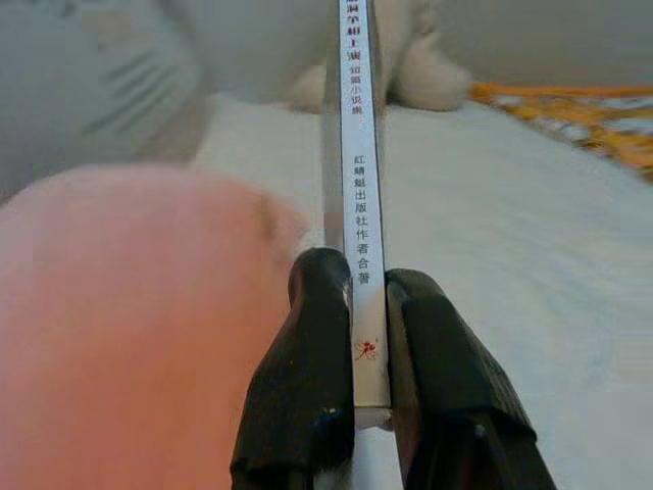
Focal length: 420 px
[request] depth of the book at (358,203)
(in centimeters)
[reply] 10.6 cm.
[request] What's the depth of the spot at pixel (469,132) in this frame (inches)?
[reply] 35.1 in.
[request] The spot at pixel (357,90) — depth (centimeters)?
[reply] 11.6 cm.
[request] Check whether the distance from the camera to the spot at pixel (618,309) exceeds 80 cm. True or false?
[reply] False.
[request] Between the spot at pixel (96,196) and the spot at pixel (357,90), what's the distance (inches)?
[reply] 9.5 in.
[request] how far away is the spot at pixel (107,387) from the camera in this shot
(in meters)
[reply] 0.171 m.
